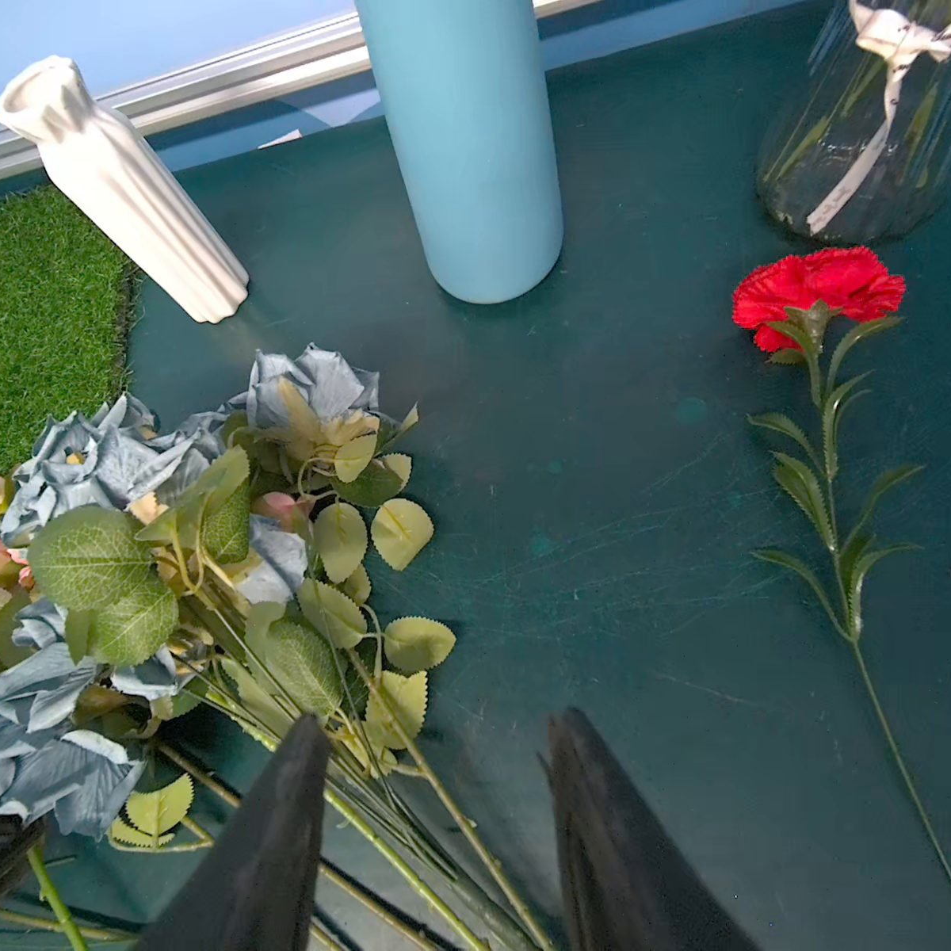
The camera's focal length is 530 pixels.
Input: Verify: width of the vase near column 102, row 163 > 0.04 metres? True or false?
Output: True
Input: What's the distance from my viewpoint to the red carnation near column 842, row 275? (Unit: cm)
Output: 27.7 centimetres
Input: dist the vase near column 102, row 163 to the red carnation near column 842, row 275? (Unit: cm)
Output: 42.4 centimetres
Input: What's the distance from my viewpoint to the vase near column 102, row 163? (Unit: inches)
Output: 12.8 inches
